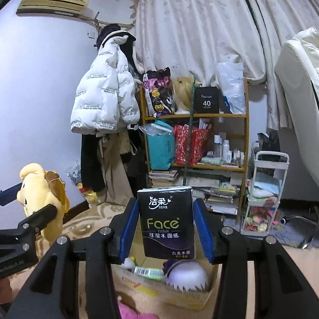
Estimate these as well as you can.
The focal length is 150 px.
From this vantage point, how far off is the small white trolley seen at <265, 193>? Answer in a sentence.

The camera is separated from the small white trolley seen at <265, 193> by 65.7 cm.

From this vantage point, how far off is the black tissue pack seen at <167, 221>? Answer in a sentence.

The camera sees the black tissue pack seen at <167, 221> at a depth of 11.2 cm.

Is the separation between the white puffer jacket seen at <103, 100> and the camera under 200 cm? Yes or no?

Yes

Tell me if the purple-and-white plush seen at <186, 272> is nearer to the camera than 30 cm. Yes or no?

Yes

